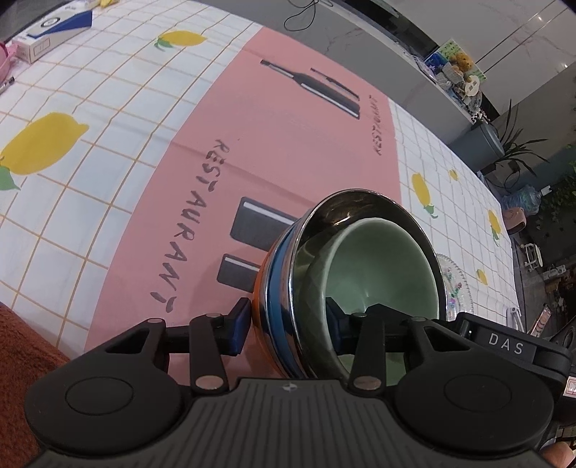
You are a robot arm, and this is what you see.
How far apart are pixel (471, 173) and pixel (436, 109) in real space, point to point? 104.2 cm
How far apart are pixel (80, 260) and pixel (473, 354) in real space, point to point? 22.9 cm
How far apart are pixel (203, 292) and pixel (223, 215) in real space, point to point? 6.7 cm
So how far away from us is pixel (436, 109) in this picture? 131.0 cm
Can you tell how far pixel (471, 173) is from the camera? 57.9 cm
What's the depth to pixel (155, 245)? 18.6 cm
